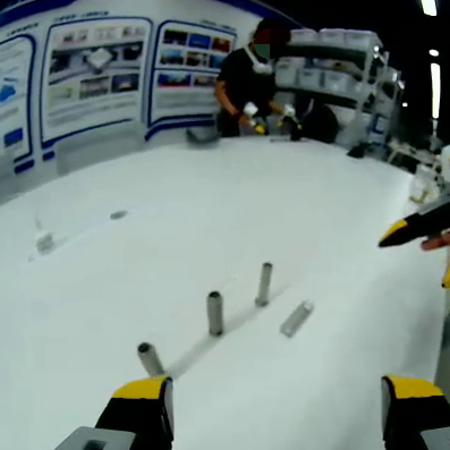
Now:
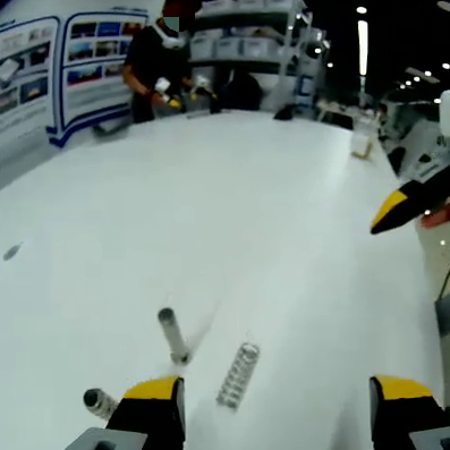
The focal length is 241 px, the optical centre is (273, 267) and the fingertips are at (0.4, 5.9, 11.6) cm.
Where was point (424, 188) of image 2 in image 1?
[422, 219]
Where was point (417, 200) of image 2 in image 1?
[416, 227]
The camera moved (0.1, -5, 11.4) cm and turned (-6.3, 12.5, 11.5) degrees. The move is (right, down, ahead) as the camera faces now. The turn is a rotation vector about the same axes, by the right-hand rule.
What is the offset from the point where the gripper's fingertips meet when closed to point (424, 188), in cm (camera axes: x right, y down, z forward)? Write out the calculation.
In image 1: (422, 219)
Lens distortion: too large to triangulate
Estimated depth: about 17.6 cm
Right of the camera: about 13.4 cm
Down from the camera: about -7.0 cm
From the fingertips = (right, down, depth) - fingertips = (13.4, -7.0, 17.6) - (0.4, 5.9, 11.6) = (13.0, -12.9, 6.0) cm
Between the fingers? no
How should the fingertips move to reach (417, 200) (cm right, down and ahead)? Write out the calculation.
In image 1: (416, 227)
Lens distortion: too large to triangulate
Estimated depth: about 18.1 cm
Right of the camera: about 12.8 cm
Down from the camera: about -6.0 cm
From the fingertips = (right, down, depth) - fingertips = (12.8, -6.0, 18.1) - (0.4, 5.9, 11.6) = (12.4, -11.9, 6.5) cm
Between the fingers? no
